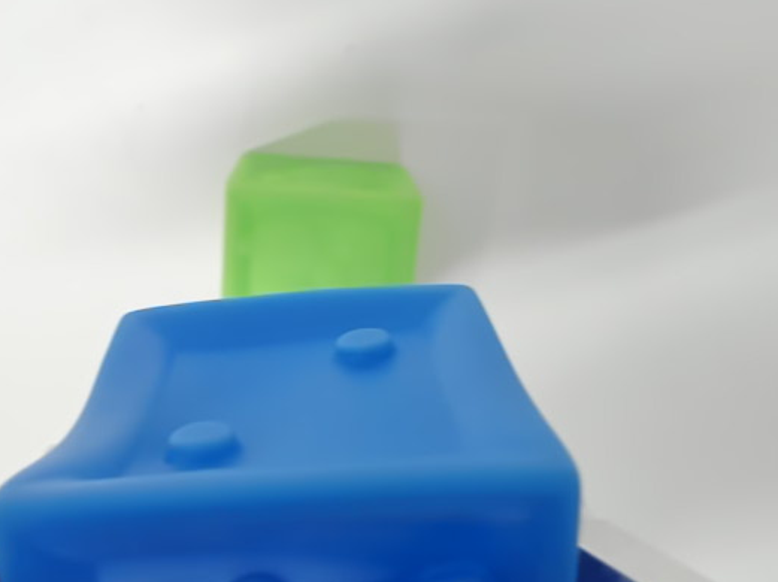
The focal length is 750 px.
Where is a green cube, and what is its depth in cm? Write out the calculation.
Location: (312, 223)
Opposite edges: (227, 223), (417, 229)
Size in the image = sqrt((417 - 227)**2 + (229 - 223)**2) = 190 px
Actual size ~ 5.1 cm
Depth = focal length * actual size / size in the image = 750 * 5.1 / 190 = 20.1 cm
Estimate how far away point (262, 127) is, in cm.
24.9
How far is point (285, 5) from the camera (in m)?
0.238
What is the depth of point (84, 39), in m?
0.242
